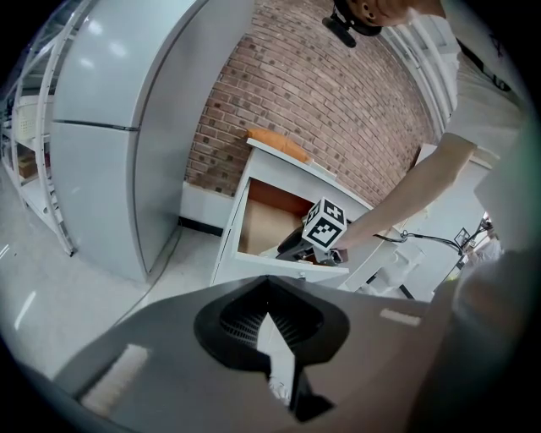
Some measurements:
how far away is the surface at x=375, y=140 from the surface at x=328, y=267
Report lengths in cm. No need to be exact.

It comes to 132 cm.

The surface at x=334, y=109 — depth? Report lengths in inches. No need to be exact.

28 in or so.

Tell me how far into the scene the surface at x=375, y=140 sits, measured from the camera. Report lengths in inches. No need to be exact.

Close to 34 in.

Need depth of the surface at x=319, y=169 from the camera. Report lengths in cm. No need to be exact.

I'd estimate 76 cm.

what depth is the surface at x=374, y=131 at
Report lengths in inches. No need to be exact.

32 in from the camera.

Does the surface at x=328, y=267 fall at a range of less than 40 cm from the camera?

Yes

